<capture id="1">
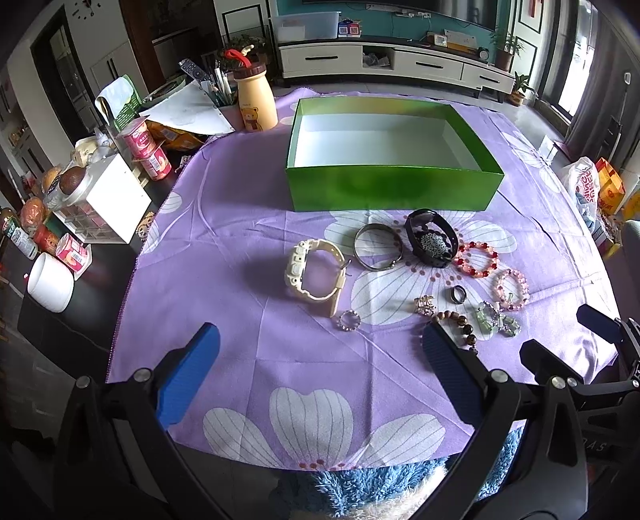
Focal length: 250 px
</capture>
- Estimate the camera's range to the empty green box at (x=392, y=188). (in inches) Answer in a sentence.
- The distance between the lens and the empty green box at (x=392, y=188) is 10.7 in.
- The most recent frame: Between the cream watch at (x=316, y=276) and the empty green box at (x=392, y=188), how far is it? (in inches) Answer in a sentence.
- From the empty green box at (x=392, y=188) to the cream watch at (x=316, y=276) it is 5.3 in.
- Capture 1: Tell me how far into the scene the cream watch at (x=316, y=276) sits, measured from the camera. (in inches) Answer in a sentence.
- The scene depth at the cream watch at (x=316, y=276) is 10.4 in.
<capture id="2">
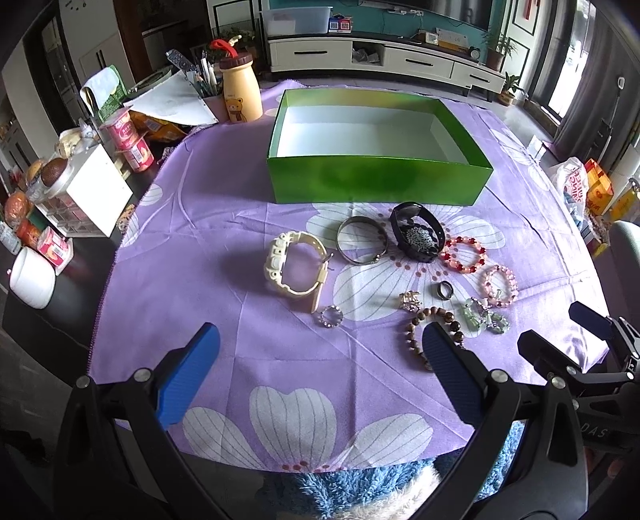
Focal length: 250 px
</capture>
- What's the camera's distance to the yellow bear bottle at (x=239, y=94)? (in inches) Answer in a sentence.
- The yellow bear bottle at (x=239, y=94) lies at roughly 14.4 in from the camera.
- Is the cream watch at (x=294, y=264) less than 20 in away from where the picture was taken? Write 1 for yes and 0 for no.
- 1
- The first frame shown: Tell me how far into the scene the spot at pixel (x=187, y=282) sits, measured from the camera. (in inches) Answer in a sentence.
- The distance from the camera to the spot at pixel (x=187, y=282) is 10.6 in.
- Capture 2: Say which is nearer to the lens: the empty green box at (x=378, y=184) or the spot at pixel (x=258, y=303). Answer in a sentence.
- In the comparison between the empty green box at (x=378, y=184) and the spot at pixel (x=258, y=303), the closer to the camera is the spot at pixel (x=258, y=303).
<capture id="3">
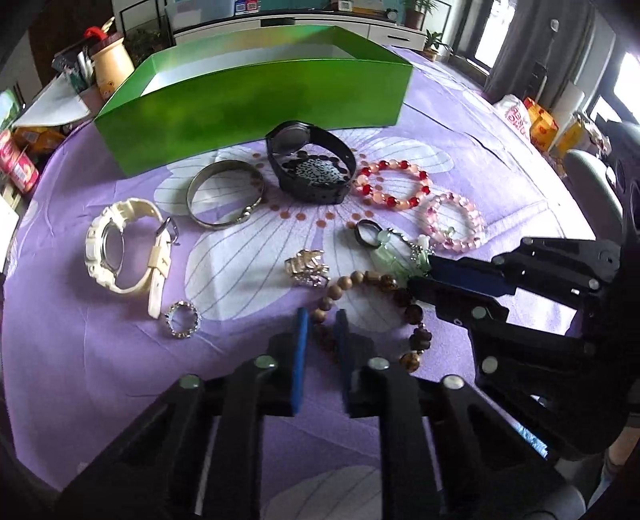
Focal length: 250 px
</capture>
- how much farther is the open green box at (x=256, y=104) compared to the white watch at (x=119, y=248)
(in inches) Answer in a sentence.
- Taking the white watch at (x=119, y=248) as the reference, the open green box at (x=256, y=104) is farther away by 1.4 in.
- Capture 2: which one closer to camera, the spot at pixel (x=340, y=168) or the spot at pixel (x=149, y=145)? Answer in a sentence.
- The spot at pixel (x=340, y=168) and the spot at pixel (x=149, y=145) differ in depth, and the closer of them is the spot at pixel (x=340, y=168).
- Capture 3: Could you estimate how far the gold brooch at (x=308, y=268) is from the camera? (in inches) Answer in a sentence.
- The photo places the gold brooch at (x=308, y=268) at a depth of 5.1 in.
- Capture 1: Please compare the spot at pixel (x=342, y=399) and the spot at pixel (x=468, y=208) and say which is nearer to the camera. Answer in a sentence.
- Looking at the spot at pixel (x=342, y=399) and the spot at pixel (x=468, y=208), what sits nearer the lens is the spot at pixel (x=342, y=399).
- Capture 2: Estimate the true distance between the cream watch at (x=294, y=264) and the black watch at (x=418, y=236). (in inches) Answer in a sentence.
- The real-world distance between the cream watch at (x=294, y=264) and the black watch at (x=418, y=236) is approximately 5.8 in.
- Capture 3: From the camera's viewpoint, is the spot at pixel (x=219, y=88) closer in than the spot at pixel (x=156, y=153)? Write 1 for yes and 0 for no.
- 1
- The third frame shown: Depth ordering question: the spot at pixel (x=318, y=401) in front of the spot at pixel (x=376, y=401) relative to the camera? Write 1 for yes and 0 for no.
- 0
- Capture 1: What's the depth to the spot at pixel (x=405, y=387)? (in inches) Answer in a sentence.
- The distance from the camera to the spot at pixel (x=405, y=387) is 7.7 in.
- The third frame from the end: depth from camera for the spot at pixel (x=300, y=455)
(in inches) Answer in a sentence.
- The distance between the camera and the spot at pixel (x=300, y=455) comes out to 6.5 in.
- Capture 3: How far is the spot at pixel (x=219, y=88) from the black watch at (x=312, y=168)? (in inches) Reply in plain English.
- Straight-line distance, the spot at pixel (x=219, y=88) to the black watch at (x=312, y=168): 3.8 in.
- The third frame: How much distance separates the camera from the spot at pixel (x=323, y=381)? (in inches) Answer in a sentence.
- The spot at pixel (x=323, y=381) appears at a camera distance of 4.5 in.
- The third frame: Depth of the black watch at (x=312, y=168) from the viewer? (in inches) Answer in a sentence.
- The scene depth at the black watch at (x=312, y=168) is 7.2 in.
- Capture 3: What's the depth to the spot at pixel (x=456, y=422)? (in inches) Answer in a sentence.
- The spot at pixel (x=456, y=422) appears at a camera distance of 1.8 in.
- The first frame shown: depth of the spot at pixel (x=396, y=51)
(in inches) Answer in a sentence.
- Relative to the camera, the spot at pixel (x=396, y=51) sits at a depth of 50.6 in.
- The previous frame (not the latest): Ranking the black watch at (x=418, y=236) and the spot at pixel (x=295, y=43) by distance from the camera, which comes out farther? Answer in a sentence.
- Between the black watch at (x=418, y=236) and the spot at pixel (x=295, y=43), the more distant from the lens is the spot at pixel (x=295, y=43).
